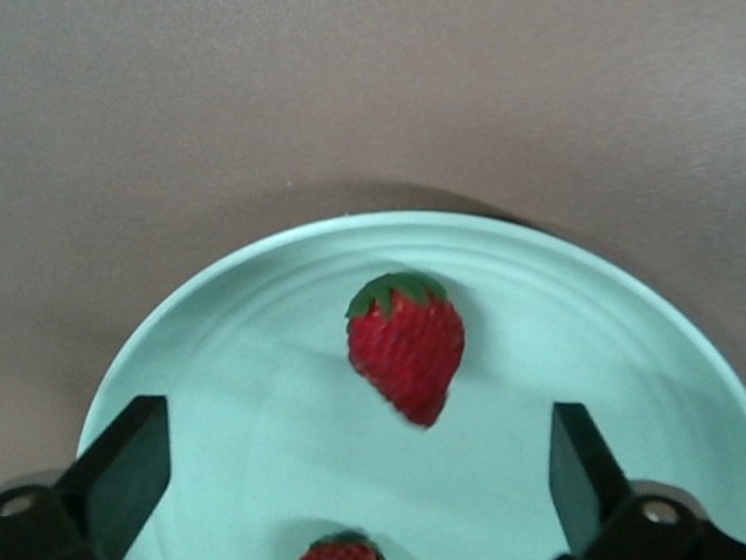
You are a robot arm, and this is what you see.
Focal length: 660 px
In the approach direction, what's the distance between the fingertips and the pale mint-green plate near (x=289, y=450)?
about 3.5 centimetres
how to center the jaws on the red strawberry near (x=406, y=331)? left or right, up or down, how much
right: 1.1 centimetres / up: 2.5 centimetres
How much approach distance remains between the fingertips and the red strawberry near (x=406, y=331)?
about 0.8 centimetres
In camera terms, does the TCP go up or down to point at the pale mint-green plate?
down
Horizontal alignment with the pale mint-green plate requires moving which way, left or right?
left
